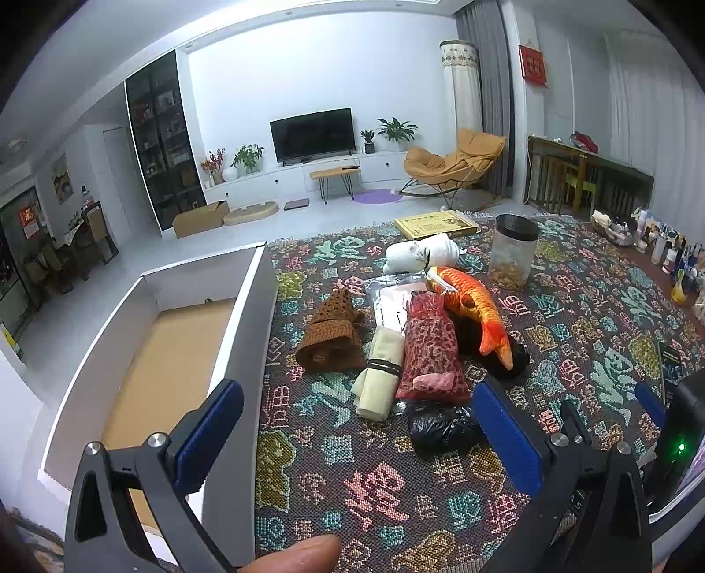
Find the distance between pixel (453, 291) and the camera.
34.7 cm
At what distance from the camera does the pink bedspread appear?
This image doesn't seem to have a pink bedspread in it.
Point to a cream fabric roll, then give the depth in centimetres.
(380, 375), 30.0 cm
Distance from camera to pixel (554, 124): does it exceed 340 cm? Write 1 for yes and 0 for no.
0
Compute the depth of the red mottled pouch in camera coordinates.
28.4 cm
